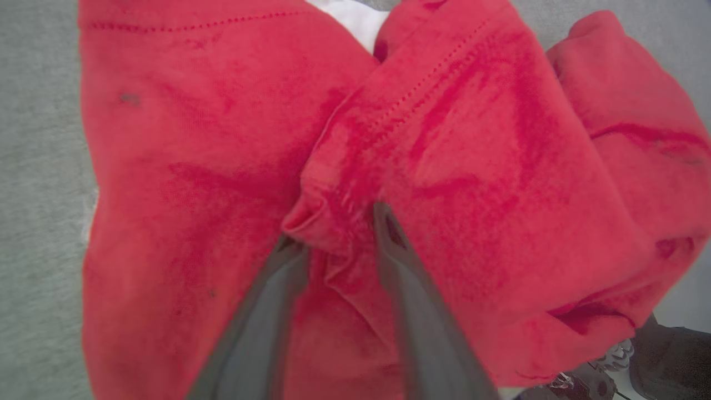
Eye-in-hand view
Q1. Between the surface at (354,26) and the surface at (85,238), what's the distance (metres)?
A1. About 0.150 m, straight-line.

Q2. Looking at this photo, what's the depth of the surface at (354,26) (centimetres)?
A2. 13.9 cm or so.

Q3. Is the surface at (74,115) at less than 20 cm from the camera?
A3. yep

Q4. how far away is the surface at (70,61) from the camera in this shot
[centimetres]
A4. Approximately 10.5 cm.

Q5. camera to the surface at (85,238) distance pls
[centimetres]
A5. Roughly 9.8 cm from the viewpoint.

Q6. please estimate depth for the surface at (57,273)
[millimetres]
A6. 94 mm.

